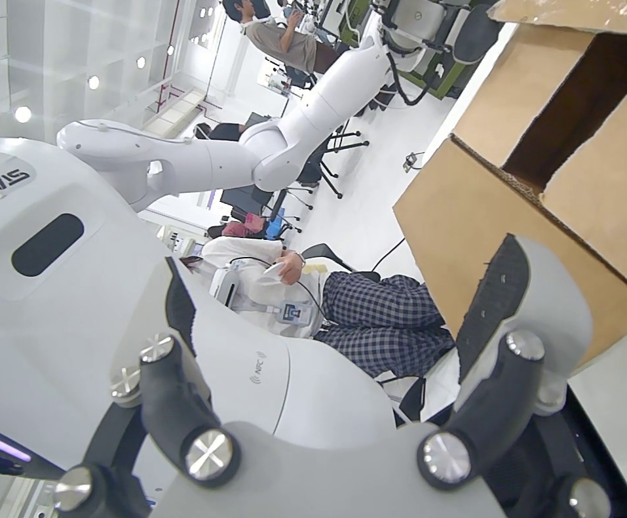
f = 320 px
**Question:** Compare the depth of the spot at pixel 582,128 and the spot at pixel 168,440. Which is farther? Answer in JSON.
**Answer:** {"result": "spot at pixel 582,128"}

**Question:** How far away from the viewer does the spot at pixel 51,299 sit? I need it in centimetres. Answer in JSON.
**Answer:** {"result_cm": 24.4}

**Question:** What is the distance between the camera and the spot at pixel 209,344? I need it in centimetres. Answer in JSON.
**Answer:** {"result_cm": 33.9}

**Question:** How far away from the viewer does the spot at pixel 540,195 sit? I need it in centimetres. Answer in JSON.
**Answer:** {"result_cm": 22.6}

**Question:** Which one's further back, the spot at pixel 183,65 or the spot at pixel 168,421? Answer in JSON.
**Answer:** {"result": "spot at pixel 183,65"}

**Question:** Estimate how far the spot at pixel 582,128 lies from the spot at pixel 209,344 in the physical scene. I need it in centimetres. Answer in JSON.
**Answer:** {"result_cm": 52.7}

